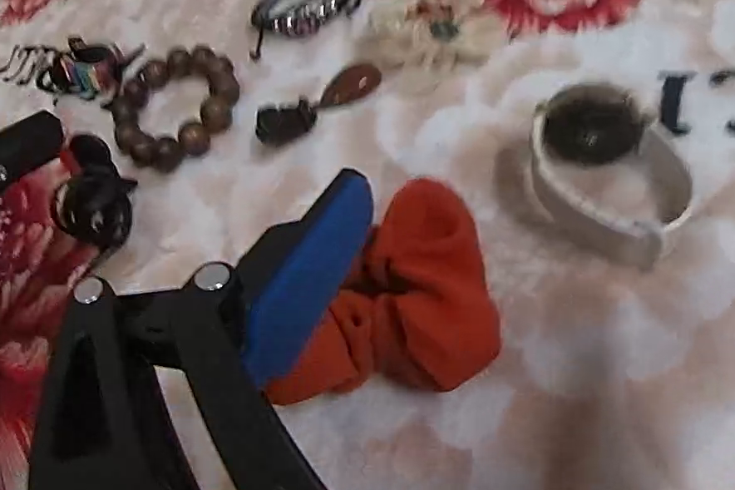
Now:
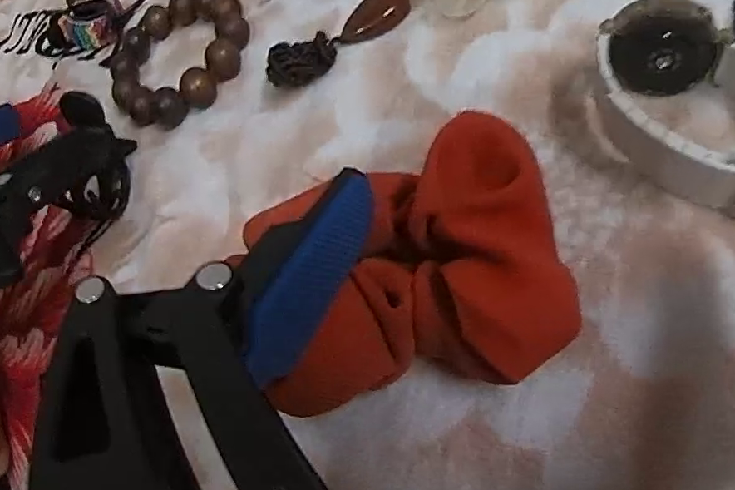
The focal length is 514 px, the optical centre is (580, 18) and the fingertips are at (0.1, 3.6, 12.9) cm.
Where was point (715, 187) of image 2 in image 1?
[625, 247]
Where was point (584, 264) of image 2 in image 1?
[512, 302]
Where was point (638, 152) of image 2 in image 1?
[561, 215]
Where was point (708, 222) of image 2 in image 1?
[619, 274]
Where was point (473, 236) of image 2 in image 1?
[421, 275]
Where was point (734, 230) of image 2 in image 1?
[642, 281]
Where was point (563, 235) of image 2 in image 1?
[496, 278]
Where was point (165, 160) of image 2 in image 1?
[164, 200]
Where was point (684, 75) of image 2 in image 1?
[611, 149]
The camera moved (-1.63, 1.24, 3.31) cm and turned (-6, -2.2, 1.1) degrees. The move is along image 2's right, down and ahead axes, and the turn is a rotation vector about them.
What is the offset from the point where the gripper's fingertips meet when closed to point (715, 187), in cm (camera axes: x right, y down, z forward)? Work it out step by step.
Same point in image 1: (625, 247)
Lens distortion: too large to triangulate
Estimated depth ≈ 14.1 cm
Right of the camera ≈ 4.0 cm
Down from the camera ≈ 5.0 cm
From the fingertips = (right, down, depth) − fingertips = (4.0, 5.0, 14.1) − (0.1, 3.6, 12.9) = (3.9, 1.4, 1.2) cm
Between the fingers? maybe
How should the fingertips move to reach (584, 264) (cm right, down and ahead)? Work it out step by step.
Same point in image 1: (512, 302)
Lens distortion: too large to triangulate
Estimated depth ≈ 13.5 cm
Right of the camera ≈ 0.1 cm
Down from the camera ≈ 7.0 cm
From the fingertips = (right, down, depth) − fingertips = (0.1, 7.0, 13.5) − (0.1, 3.6, 12.9) = (0.0, 3.4, 0.6) cm
Between the fingers? no
